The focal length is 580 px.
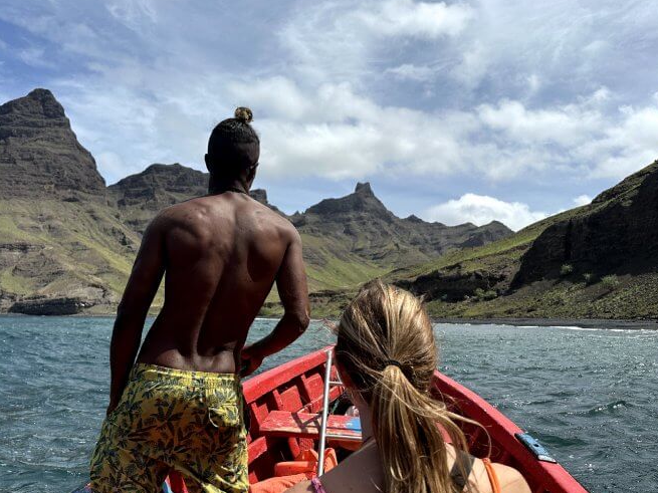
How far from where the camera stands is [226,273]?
329 centimetres

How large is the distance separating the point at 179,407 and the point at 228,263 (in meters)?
0.82

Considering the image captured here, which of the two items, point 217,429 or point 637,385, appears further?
point 637,385

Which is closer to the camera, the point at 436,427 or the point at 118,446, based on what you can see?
the point at 436,427

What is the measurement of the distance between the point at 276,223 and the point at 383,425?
1792 mm

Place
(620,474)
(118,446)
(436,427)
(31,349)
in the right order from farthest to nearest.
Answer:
(31,349) > (620,474) > (118,446) > (436,427)

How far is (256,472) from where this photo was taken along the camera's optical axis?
681cm

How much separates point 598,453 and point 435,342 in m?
11.0

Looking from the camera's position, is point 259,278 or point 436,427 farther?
point 259,278

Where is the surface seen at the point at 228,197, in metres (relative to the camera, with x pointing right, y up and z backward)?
(-0.60, 0.29, -3.43)

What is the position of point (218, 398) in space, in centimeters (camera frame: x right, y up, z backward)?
(-61, -84, -320)

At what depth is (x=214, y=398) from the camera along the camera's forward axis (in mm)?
3192

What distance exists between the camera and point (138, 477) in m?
3.12

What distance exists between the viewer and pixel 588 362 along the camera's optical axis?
98.4ft

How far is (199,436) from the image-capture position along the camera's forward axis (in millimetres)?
3169

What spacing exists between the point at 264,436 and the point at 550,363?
26.1 meters

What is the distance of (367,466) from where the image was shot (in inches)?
76.8

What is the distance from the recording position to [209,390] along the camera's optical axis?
126 inches

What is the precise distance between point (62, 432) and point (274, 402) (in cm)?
752

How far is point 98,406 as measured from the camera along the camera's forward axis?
16.9 meters

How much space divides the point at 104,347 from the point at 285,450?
43.3 meters

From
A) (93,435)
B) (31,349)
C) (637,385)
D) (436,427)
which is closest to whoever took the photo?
(436,427)

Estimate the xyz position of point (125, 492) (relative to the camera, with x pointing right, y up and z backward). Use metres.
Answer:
(-1.10, -1.32, -3.10)
